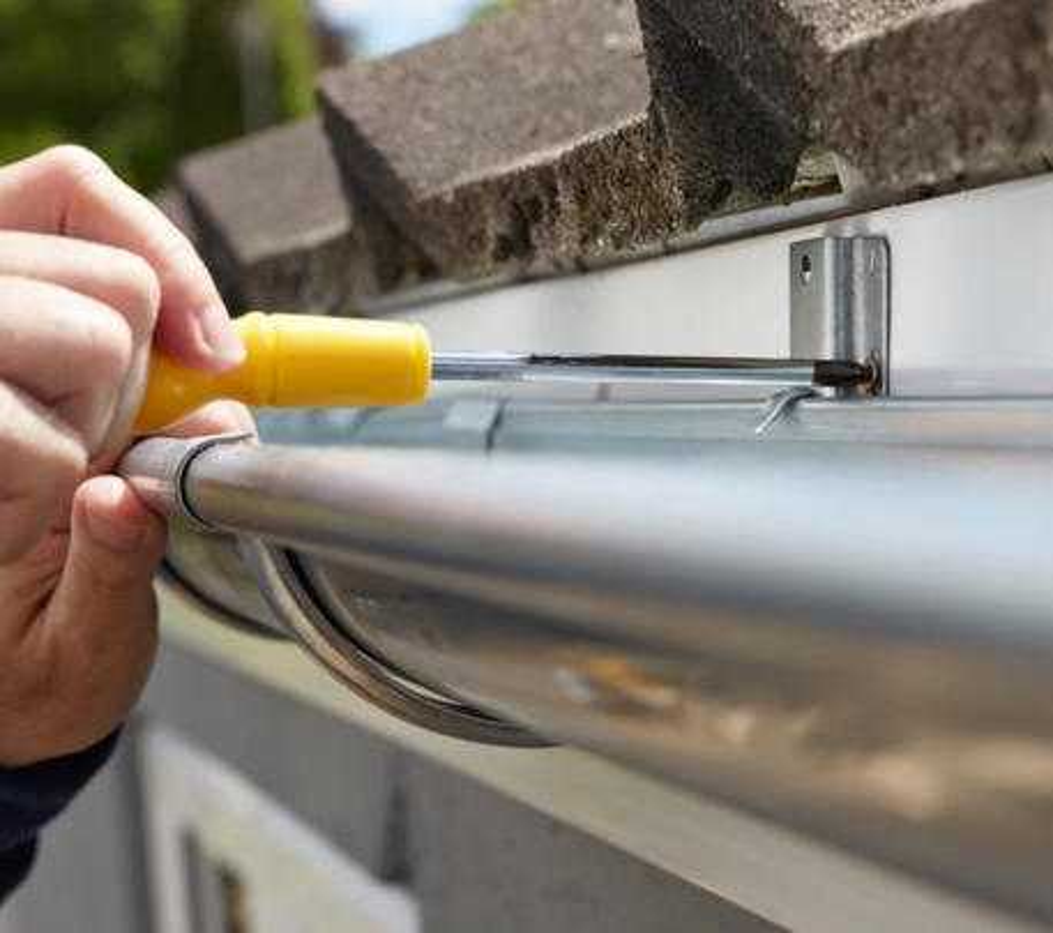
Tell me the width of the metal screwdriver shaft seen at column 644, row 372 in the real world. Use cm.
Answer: I'd say 0.6 cm.
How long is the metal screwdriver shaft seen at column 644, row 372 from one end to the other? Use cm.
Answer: Roughly 11.7 cm.
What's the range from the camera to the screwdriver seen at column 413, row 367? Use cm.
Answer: Maybe 72.9 cm.
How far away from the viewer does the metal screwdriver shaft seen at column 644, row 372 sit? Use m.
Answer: Roughly 0.752 m.
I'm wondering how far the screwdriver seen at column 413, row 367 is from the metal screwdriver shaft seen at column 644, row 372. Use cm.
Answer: It comes to 6.4 cm.
